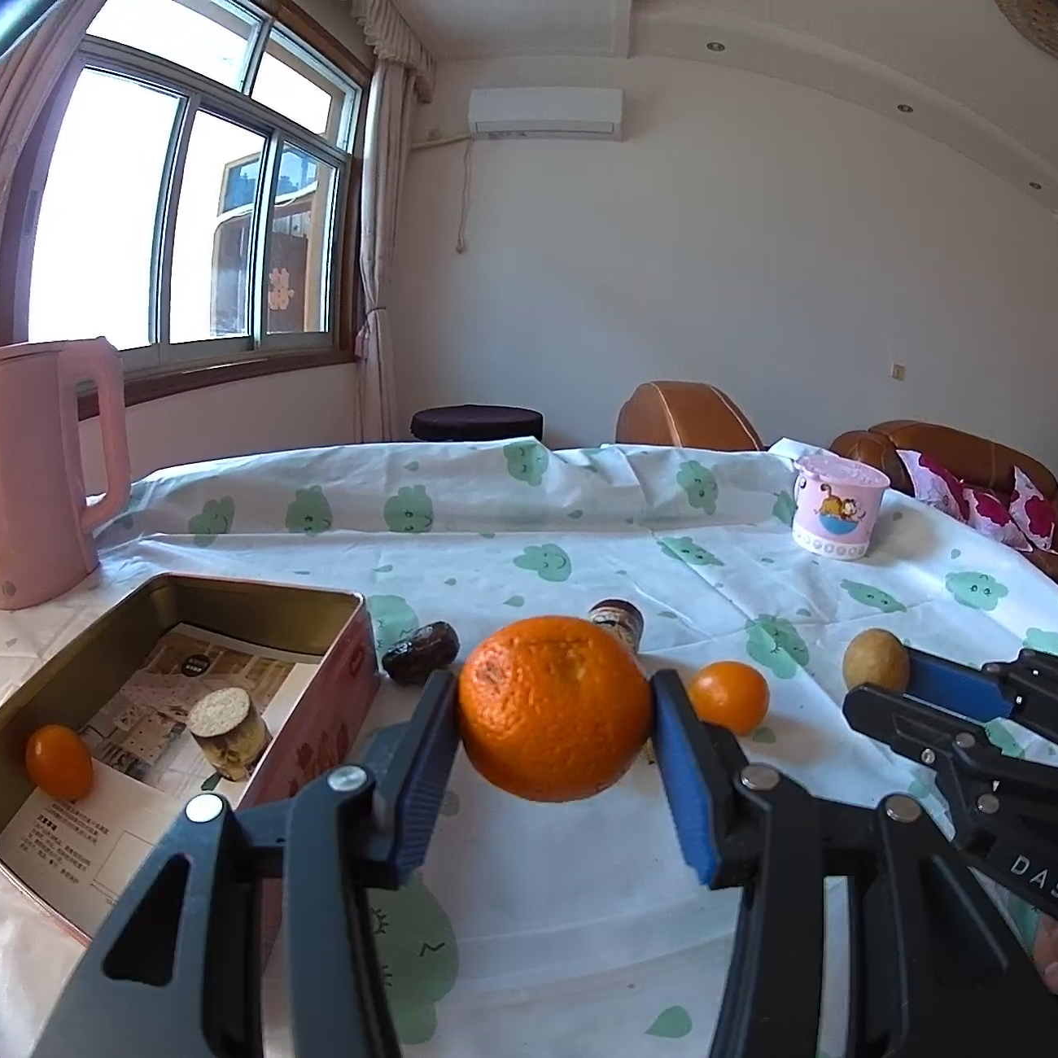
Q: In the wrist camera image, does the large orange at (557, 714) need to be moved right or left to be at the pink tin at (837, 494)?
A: Right
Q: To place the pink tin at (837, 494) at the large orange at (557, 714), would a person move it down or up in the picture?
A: Down
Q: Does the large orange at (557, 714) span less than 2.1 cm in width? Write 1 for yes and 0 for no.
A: 0
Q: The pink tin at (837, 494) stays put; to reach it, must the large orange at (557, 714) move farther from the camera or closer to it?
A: Farther
